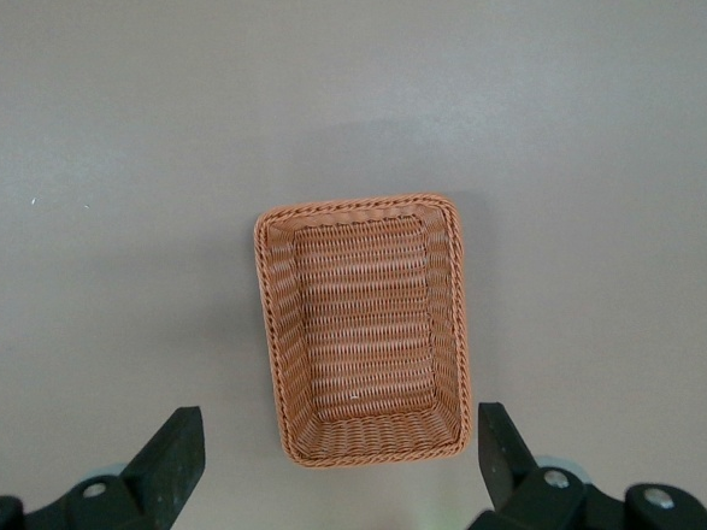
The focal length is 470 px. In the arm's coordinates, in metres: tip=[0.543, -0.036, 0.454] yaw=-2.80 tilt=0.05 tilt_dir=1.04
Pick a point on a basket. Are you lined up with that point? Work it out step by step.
Basket: pixel (360, 276)
Where the gripper would land: (374, 238)
Gap right in the picture ≈ -0.019 m
Gap up in the picture ≈ -0.050 m
Picture right, in the arm's axes = (cos(yaw), sin(yaw)) = (cos(-2.80), sin(-2.80)) = (-0.942, -0.335)
Picture up, in the arm's axes = (-sin(yaw), cos(yaw)) = (0.335, -0.942)
Move = gap right × picture right + gap up × picture up = -0.019 × (-0.942, -0.335) + (-0.050) × (0.335, -0.942) = (0.001, 0.053) m
Target = tip + move = (0.543, -0.036) + (0.001, 0.053) = (0.544, 0.017) m
Length of the move = √(0.001² + 0.053²) = 0.053 m
Lined up (within 0.02 m)? 0.053 ≥ 0.02, so no
